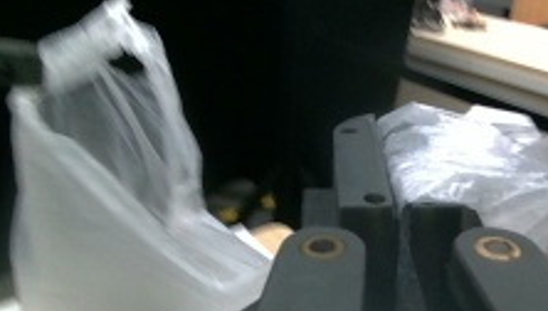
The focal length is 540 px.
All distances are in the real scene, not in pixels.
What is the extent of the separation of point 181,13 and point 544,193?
1.469 meters

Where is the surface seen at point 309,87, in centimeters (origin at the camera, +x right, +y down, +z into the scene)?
(10.7, -19.6, 153.7)

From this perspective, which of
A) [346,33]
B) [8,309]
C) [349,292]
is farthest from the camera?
[346,33]

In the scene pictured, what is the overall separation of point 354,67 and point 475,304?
149.2 cm

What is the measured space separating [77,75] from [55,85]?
14 mm

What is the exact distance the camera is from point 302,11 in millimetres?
1440

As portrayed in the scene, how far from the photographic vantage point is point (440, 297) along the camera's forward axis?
0.081m

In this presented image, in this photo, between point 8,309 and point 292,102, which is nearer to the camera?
point 8,309

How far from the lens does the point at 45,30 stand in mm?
1297

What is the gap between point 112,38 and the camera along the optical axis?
32.9cm

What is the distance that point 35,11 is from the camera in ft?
4.160

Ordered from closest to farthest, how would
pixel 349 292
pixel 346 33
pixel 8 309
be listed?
1. pixel 349 292
2. pixel 8 309
3. pixel 346 33

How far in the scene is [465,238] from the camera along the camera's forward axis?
7.1 cm

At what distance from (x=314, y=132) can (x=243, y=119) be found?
0.263 m

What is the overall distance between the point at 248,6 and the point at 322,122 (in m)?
0.411

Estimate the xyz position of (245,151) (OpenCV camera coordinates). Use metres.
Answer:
(-0.087, -0.014, 1.780)

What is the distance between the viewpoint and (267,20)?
1.551m

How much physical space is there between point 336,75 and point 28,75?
4.096ft

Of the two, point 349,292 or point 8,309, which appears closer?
point 349,292

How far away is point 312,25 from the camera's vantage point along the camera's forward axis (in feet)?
4.801

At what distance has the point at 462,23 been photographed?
1.925 metres

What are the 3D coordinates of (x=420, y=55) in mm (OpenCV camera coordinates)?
(487, -331, 1718)

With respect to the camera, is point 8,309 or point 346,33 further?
point 346,33
